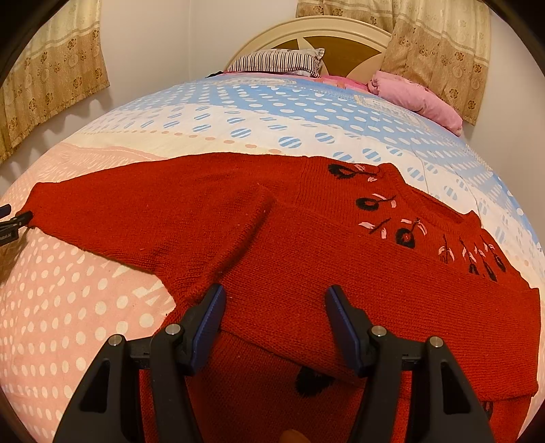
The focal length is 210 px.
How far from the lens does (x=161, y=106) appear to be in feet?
1.428

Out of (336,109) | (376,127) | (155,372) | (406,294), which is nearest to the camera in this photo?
(155,372)

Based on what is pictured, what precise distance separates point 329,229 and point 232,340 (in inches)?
4.13

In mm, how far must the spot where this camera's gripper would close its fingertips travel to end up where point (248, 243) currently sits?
38

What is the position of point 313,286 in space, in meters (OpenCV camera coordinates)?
(0.023, 0.031, 0.123)

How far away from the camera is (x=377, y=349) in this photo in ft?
0.210

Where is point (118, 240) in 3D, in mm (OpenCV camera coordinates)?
(-127, 4, 137)

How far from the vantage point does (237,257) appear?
0.436 ft

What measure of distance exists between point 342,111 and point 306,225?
17.02 inches

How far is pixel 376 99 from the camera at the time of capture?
707 mm

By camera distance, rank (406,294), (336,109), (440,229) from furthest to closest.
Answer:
(336,109) > (440,229) > (406,294)

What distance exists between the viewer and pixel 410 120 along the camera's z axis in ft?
1.834

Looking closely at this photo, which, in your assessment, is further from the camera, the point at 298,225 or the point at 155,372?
the point at 298,225

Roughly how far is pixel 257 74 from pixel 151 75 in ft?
3.565

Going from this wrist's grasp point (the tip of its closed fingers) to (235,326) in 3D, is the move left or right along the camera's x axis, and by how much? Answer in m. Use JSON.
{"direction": "left", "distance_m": 0.021}

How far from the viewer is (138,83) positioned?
111.9 cm

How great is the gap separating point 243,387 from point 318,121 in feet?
1.339

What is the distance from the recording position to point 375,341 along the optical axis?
0.220 feet

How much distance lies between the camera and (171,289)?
0.382 feet

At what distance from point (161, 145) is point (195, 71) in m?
2.014

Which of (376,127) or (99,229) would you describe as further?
(376,127)

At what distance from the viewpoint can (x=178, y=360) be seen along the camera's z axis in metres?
0.061

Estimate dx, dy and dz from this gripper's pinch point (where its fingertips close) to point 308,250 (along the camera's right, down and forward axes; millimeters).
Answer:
(22, -26, 12)

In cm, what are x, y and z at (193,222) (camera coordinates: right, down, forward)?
(-6.2, -1.0, 15.3)

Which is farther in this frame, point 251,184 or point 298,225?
point 251,184

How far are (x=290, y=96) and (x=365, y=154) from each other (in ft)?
1.258

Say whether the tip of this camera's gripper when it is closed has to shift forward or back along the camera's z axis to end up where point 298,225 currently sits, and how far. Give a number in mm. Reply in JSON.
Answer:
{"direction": "forward", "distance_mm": 28}
